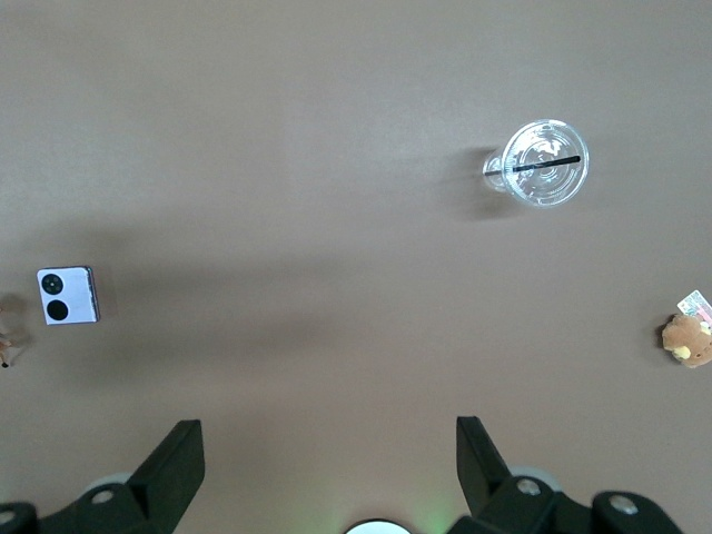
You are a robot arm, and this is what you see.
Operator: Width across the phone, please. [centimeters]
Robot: Approximately 8.0 cm
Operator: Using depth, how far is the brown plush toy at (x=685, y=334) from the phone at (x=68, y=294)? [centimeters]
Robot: Approximately 91.3 cm
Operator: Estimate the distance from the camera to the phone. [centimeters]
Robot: Approximately 63.2 cm
